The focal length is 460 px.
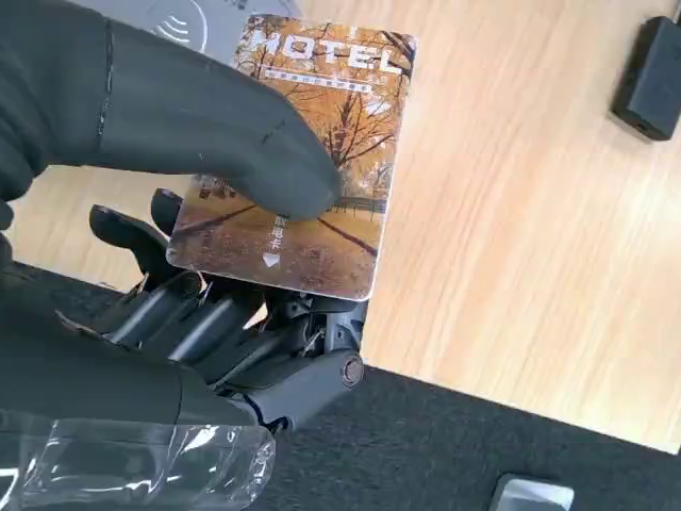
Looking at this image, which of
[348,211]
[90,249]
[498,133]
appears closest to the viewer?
[348,211]

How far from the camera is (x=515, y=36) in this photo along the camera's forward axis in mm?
291

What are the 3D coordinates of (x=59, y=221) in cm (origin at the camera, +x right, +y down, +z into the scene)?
(-13.1, -1.6, 20.8)

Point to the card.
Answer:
[326,135]

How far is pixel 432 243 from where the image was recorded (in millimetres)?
296

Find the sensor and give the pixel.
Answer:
(178,16)

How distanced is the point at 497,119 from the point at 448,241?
84mm

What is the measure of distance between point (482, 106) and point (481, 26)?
0.047 metres

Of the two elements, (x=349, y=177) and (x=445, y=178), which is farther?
(x=445, y=178)

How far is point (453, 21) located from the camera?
27.1 cm

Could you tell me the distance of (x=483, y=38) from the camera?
28.2 cm

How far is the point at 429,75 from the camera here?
0.272 metres

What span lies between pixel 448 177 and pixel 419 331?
0.101 m

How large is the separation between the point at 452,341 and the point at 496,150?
0.130 meters

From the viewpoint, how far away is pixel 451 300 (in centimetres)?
31.0

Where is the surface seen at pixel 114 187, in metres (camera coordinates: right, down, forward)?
(-0.106, -0.032, 0.213)

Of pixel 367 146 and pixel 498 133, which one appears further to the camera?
pixel 498 133

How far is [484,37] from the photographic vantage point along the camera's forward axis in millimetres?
282

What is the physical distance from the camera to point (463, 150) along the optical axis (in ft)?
0.959
